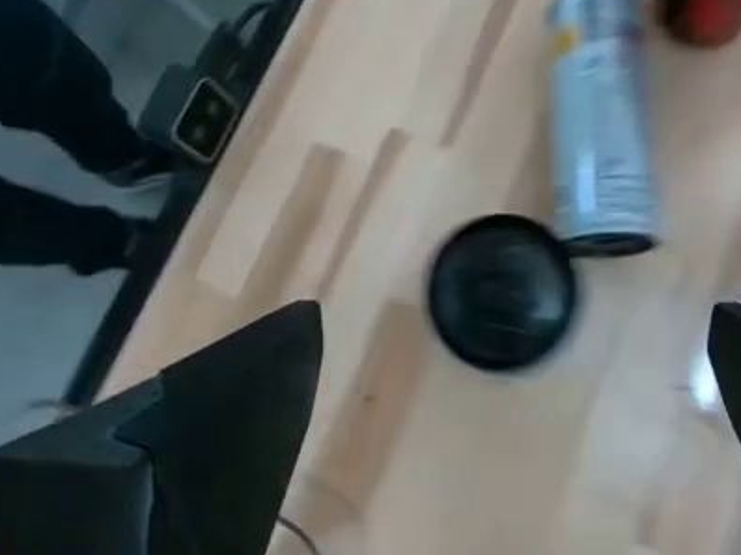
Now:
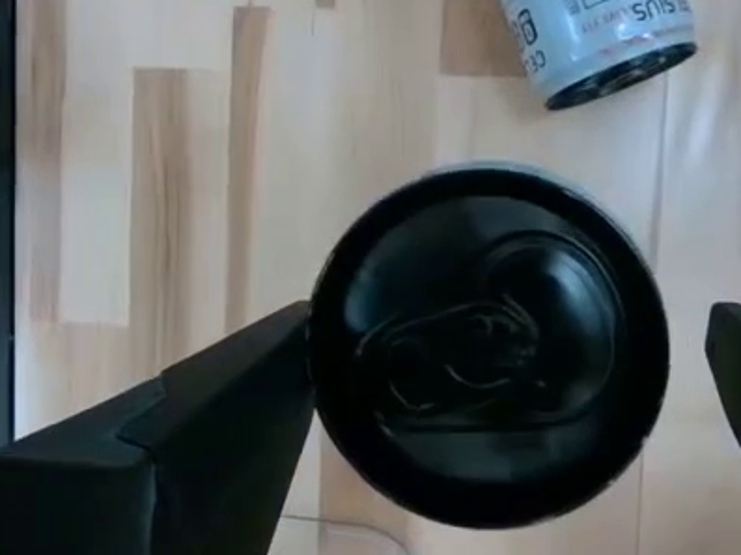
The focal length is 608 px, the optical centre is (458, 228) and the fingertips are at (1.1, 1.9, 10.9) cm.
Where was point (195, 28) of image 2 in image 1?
[361, 131]
